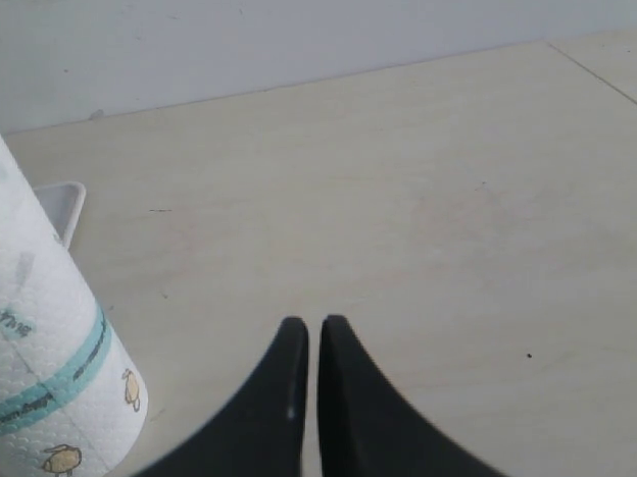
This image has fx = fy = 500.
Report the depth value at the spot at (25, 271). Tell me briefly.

Roughly 21.3 centimetres from the viewpoint.

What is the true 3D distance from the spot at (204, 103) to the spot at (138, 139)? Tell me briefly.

approx 10.4 centimetres

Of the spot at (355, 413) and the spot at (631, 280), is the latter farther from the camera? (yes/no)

yes

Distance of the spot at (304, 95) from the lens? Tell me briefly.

Somewhere near 62.7 centimetres.

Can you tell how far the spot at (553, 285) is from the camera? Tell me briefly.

Around 33.3 centimetres.

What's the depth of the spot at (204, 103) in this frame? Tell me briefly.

64.8 centimetres, roughly.

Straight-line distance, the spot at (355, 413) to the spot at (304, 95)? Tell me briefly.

Looks like 58.7 centimetres.

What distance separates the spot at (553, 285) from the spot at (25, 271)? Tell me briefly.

roughly 30.2 centimetres

